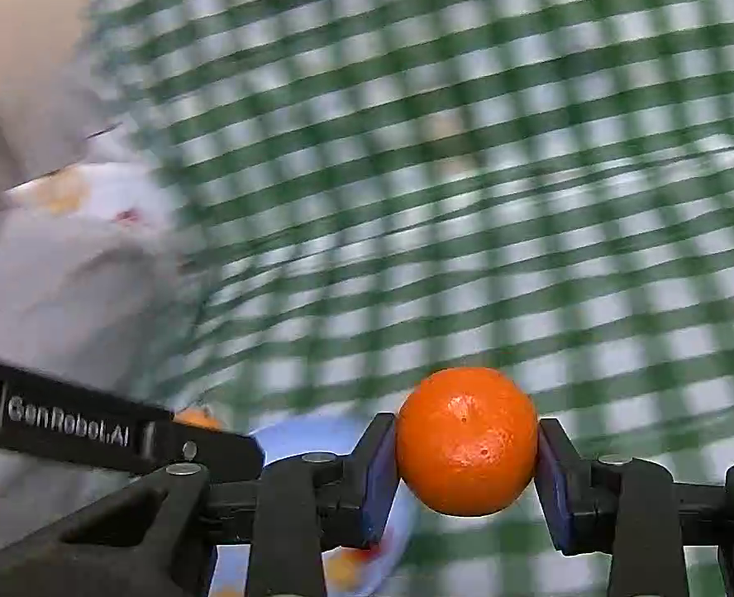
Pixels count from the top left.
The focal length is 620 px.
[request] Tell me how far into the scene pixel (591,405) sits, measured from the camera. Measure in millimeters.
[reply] 427 millimetres
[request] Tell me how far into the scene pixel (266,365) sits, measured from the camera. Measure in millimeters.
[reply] 587 millimetres
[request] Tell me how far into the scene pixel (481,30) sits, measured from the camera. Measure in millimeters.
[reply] 635 millimetres
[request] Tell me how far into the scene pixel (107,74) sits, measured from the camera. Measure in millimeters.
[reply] 718 millimetres
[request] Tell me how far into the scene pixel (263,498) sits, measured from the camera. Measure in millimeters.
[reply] 87 millimetres
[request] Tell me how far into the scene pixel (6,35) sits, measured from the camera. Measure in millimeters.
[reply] 943 millimetres
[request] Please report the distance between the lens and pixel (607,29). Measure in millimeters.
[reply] 603 millimetres
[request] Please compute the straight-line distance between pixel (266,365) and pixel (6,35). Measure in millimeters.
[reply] 880 millimetres
